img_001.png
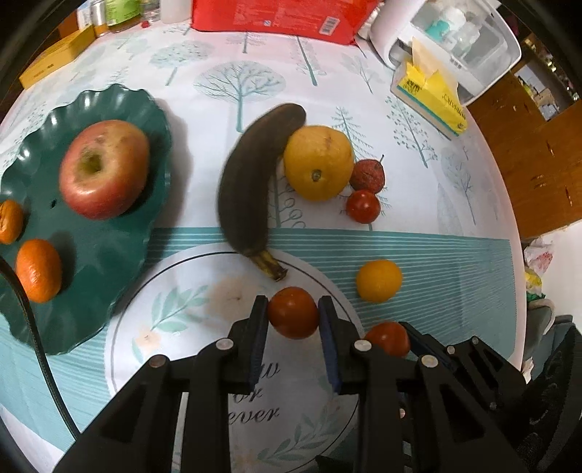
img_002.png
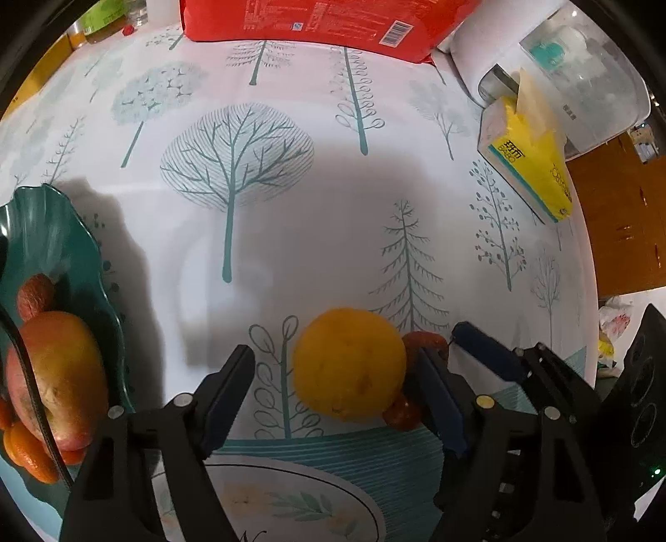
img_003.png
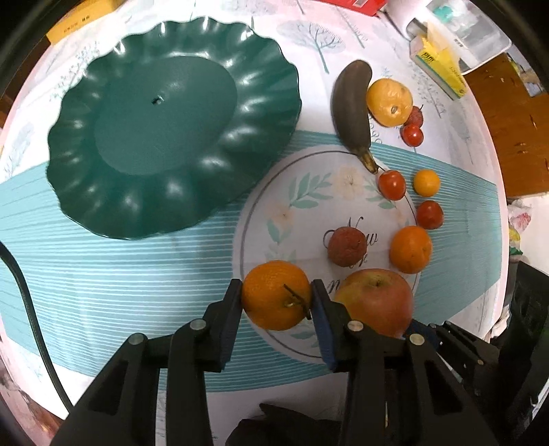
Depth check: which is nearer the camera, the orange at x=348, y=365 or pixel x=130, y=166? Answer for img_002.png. From the camera's viewpoint, the closer of the orange at x=348, y=365 and pixel x=130, y=166 is the orange at x=348, y=365.
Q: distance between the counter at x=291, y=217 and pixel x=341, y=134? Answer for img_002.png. Between the counter at x=291, y=217 and pixel x=341, y=134, the distance is 0.078 metres.
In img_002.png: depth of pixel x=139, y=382 The distance from the camera to pixel x=139, y=382 is 0.104 metres.
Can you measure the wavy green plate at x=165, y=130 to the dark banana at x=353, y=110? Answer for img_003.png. The 3D distance between the wavy green plate at x=165, y=130 and the dark banana at x=353, y=110 comes to 0.162 metres.
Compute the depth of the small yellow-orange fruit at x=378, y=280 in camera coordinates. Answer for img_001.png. Looking through the camera, the small yellow-orange fruit at x=378, y=280 is about 0.145 metres away.
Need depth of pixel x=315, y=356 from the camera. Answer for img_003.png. Relative to the camera, pixel x=315, y=356 sits at a depth of 0.166 metres.
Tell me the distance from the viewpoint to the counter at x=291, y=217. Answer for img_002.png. From the lens, the counter at x=291, y=217 is about 0.143 metres away.
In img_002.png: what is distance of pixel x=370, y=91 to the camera The distance between the lens and pixel x=370, y=91 is 0.181 metres.
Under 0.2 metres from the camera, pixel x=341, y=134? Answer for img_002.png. yes
